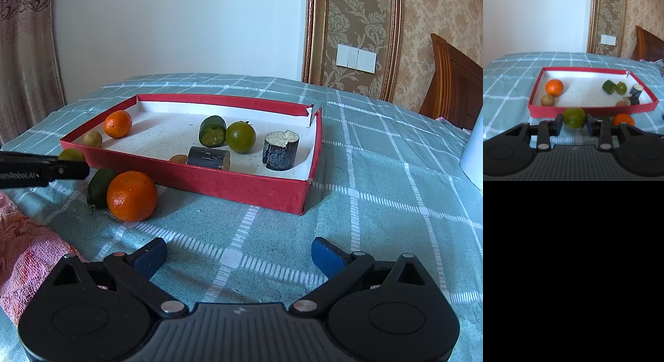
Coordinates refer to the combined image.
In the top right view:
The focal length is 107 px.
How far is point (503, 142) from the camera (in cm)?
5.5
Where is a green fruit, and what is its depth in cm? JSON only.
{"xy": [574, 119], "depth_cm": 13.8}
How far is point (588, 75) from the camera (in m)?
0.355
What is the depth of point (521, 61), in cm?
47.2
